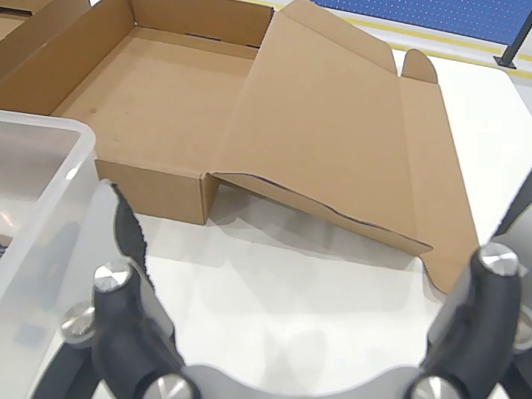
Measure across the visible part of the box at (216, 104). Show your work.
True size ≈ 47.8 cm
Opposite edges: (29, 57), (458, 167)
Apparent size = √((458 − 29)² + (167 − 57)²) = 443 px
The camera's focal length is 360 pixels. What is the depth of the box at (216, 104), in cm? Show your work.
Distance = focal length × true size / apparent size = 360 × 47.8 / 443 = 38.8 cm
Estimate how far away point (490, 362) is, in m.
0.07
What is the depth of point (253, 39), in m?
0.52
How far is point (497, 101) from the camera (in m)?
0.54
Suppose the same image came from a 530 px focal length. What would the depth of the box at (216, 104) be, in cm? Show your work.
Distance = focal length × true size / apparent size = 530 × 47.8 / 443 = 57.2 cm
